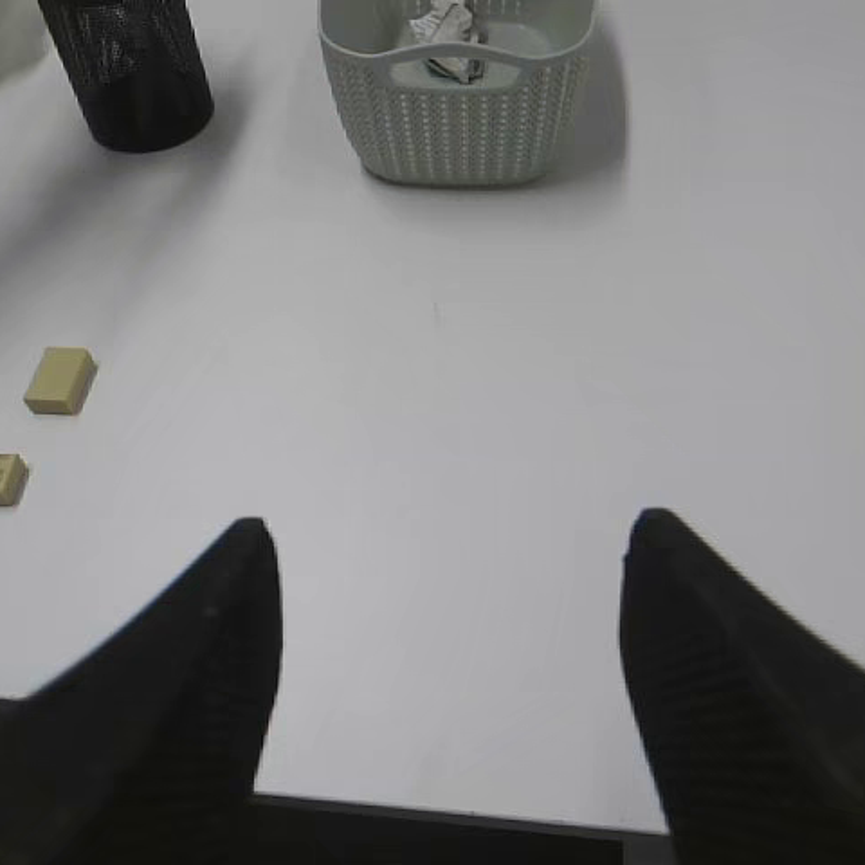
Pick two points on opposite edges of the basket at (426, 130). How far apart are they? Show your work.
Physical size ≈ 13.0 cm
Opposite edges: (334, 92), (581, 92)
Apparent size = 581 − 334 = 247 px
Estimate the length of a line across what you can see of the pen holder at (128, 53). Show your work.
Physical size ≈ 7.2 cm
Opposite edges: (73, 83), (196, 48)
Apparent size = √((196 − 73)² + (83 − 48)²) = 128 px
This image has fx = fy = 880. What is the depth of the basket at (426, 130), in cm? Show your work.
Distance = focal length × physical size / apparent size = 880 × 13.0 / 247 = 46.3 cm
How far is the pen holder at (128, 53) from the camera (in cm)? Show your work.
Distance = focal length × physical size / apparent size = 880 × 7.2 / 128 = 49.5 cm
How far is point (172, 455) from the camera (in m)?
0.404
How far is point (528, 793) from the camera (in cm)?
31.6
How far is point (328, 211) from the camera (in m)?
0.502
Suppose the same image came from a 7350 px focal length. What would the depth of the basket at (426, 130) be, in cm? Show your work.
Distance = focal length × physical size / apparent size = 7350 × 13.0 / 247 = 386.8 cm
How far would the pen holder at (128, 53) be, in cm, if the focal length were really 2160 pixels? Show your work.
Distance = focal length × physical size / apparent size = 2160 × 7.2 / 128 = 121.5 cm
